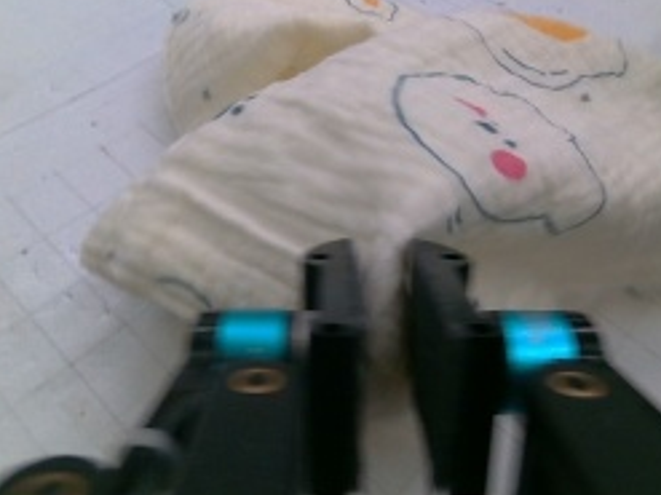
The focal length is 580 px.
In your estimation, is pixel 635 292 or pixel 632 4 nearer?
pixel 635 292

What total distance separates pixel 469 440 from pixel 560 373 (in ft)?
0.05

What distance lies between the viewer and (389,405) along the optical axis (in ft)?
0.57

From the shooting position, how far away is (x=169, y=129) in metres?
0.24

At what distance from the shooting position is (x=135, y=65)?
259 millimetres

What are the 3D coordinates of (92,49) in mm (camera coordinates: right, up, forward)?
(-108, 90, 264)

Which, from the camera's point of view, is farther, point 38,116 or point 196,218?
point 38,116

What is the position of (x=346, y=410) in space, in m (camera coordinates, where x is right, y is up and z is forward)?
(0.002, -0.022, 0.077)

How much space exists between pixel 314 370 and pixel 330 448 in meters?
0.01

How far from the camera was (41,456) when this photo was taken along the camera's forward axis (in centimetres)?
15.7

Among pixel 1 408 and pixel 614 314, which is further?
pixel 614 314

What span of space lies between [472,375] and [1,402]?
5.79 inches

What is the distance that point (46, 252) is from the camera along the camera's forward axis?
197 millimetres

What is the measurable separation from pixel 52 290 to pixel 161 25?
0.15 meters

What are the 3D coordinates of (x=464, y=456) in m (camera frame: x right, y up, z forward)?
(0.018, -0.029, 0.079)

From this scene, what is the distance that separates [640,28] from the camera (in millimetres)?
316

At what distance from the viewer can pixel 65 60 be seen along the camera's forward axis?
258mm

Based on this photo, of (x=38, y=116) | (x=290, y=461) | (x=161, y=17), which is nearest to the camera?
(x=290, y=461)

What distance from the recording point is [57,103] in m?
0.24

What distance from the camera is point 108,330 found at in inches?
7.16

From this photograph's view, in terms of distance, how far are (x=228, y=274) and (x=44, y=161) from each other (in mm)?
130

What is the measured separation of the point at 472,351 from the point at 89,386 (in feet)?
0.44

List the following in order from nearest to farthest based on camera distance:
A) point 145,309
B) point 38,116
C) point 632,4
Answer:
1. point 145,309
2. point 38,116
3. point 632,4
